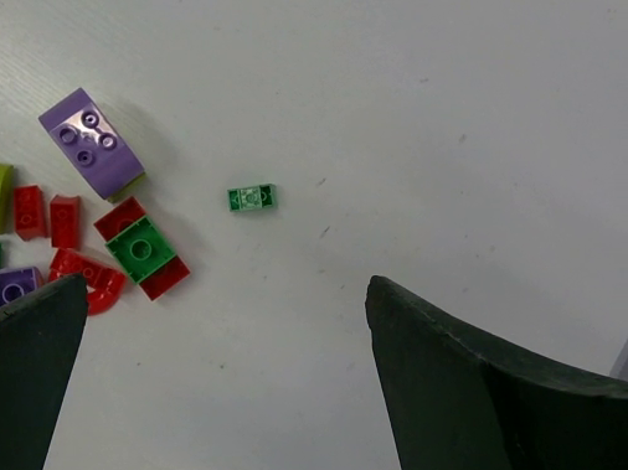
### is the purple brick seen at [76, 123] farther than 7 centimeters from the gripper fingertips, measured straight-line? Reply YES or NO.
YES

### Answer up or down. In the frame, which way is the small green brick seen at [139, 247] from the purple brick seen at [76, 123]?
down

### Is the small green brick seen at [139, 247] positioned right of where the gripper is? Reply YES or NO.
NO

